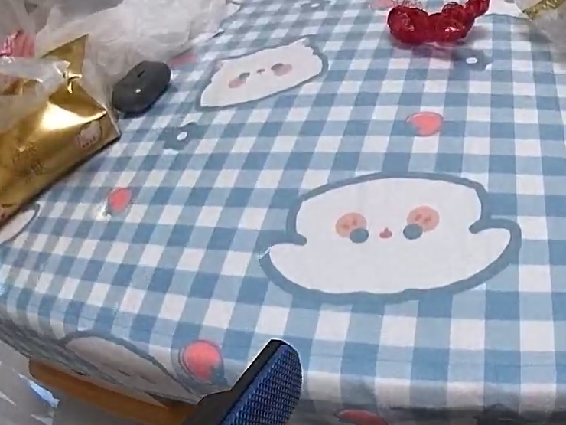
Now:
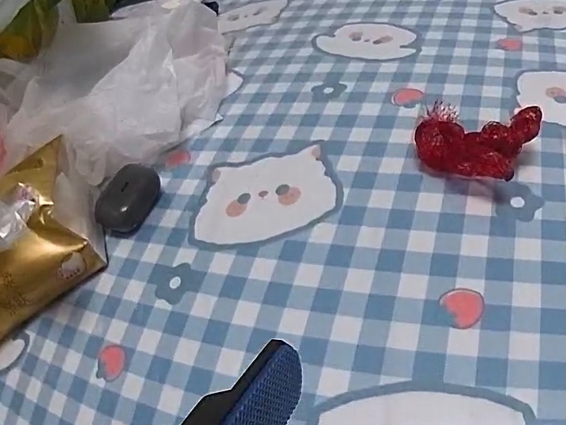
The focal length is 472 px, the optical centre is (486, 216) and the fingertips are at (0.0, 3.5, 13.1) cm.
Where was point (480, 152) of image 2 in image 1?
[441, 26]
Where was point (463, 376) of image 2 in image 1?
[424, 166]
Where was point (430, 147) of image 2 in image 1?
[399, 25]
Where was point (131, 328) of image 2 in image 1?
[139, 174]
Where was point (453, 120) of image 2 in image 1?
[418, 8]
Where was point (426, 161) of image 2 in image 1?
[396, 36]
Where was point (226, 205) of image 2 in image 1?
[228, 81]
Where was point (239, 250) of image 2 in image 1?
[239, 107]
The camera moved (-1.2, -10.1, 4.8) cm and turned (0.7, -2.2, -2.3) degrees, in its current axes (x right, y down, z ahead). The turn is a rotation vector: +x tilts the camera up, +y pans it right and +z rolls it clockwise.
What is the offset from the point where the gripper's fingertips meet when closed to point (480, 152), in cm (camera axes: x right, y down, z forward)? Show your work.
In image 1: (441, 26)
Lens distortion: too large to triangulate
Depth ~ 28.2 cm
Right of the camera = (x - centre x) * depth / focal length = (480 - 486) * 28.2 / 472 = -0.4 cm
Down from the camera = (y - centre y) * depth / focal length = (152 - 216) * 28.2 / 472 = -3.8 cm
From the fingertips = (right, down, depth) - fingertips = (-0.4, -3.8, 28.2) - (0.0, 3.5, 13.1) = (-0.4, -7.3, 15.1) cm
Is that point where the fingertips would close? no
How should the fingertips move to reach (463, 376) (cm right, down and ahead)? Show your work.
In image 1: (424, 166)
Lens distortion: small
Corrected for the turn = (424, 166) rotated by (-0.7, 2.2, 2.3) degrees = (444, 170)
Parallax in y = 170 - 376 = -206 px
Pixels from centre = 170 - 216 = -46 px
Depth = (focal length * move down - pixels from centre * move ahead) / parallax = (472 * (-10.1) - (-46) * 4.8) / (-206) = (-4767.2 - (-220.8)) / (-206) = -4546.4 / (-206) = 22.1 cm
Right of the camera ~ -1.2 cm
Down from the camera ~ 7.8 cm
From the fingertips = (right, down, depth) - fingertips = (-1.2, 7.8, 22.1) - (0.0, 3.5, 13.1) = (-1.2, 4.3, 9.0) cm
Is that point where the fingertips would close? no
